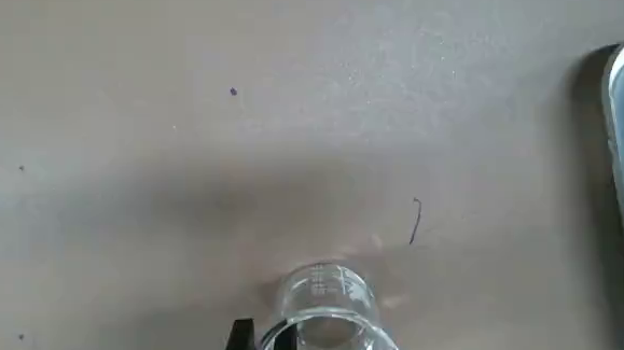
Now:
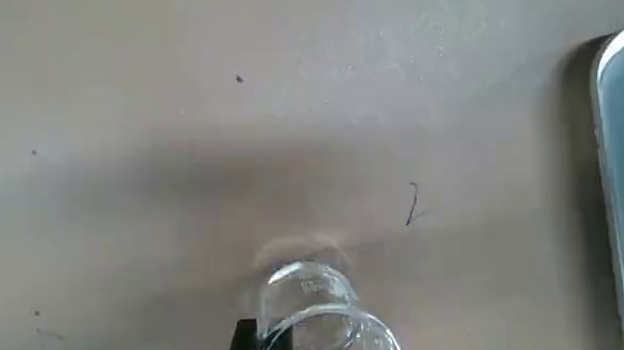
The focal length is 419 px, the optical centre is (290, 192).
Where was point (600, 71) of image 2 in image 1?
[612, 80]
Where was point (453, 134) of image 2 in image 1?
[459, 147]
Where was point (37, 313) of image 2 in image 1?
[21, 337]
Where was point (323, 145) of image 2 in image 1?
[325, 161]
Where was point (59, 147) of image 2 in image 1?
[51, 164]
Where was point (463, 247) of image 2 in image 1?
[473, 266]
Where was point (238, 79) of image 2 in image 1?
[232, 90]
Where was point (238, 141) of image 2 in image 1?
[236, 157]
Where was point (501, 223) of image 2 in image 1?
[512, 240]
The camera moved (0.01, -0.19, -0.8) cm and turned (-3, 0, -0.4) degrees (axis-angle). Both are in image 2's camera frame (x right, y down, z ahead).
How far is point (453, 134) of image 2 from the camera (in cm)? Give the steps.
Match in image 1: (459, 147)
Lens distortion: small
Corrected for the turn = (459, 147) rotated by (3, 0, 0.4) degrees = (461, 126)
Parallax in x = 461 - 453 = 8 px, too small to triangulate
Depth by eye ≈ 18.6 cm
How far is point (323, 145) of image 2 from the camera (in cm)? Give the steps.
Match in image 1: (325, 161)
Lens distortion: small
Corrected for the turn = (325, 161) rotated by (3, 0, 0.4) degrees = (325, 139)
Parallax in y = 139 - 145 = -6 px, too small to triangulate
Depth by eye ≈ 19.0 cm
